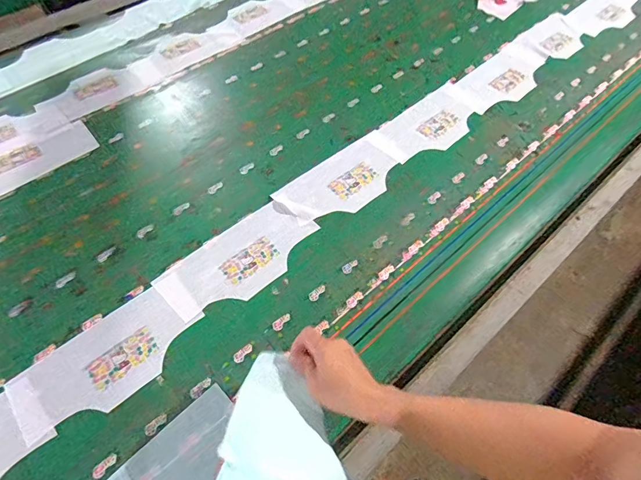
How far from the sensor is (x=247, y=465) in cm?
42.6

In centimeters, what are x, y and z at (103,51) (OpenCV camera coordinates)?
(-53.8, -46.8, 100.2)

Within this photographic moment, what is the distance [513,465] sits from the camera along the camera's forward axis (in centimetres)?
40.2

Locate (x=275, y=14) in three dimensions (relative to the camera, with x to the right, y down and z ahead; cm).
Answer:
(-12.2, -61.0, 109.3)

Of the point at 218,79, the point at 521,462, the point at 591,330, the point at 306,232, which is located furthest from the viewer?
the point at 591,330

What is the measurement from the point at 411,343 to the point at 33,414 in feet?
1.833

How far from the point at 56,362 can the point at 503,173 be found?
0.855 metres

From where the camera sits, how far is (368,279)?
692mm

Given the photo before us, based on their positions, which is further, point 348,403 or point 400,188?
point 400,188

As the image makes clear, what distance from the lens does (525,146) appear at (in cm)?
85.5

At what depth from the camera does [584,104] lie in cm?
92.5

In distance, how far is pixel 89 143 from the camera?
84.7 centimetres

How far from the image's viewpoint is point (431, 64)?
0.996 meters

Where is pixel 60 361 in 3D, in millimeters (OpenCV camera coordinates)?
(-392, 184, 610)

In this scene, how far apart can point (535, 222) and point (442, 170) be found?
7.88 inches

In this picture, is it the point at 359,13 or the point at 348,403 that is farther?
the point at 359,13

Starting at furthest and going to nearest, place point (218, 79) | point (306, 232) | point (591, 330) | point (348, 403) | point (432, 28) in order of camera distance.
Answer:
point (591, 330), point (432, 28), point (218, 79), point (306, 232), point (348, 403)

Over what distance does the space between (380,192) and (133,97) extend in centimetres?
61.0

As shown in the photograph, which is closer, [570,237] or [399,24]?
[570,237]

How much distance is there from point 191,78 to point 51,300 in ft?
1.902

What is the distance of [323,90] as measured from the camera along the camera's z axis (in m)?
0.940

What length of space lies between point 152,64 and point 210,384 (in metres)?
0.783

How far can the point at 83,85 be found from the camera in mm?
930
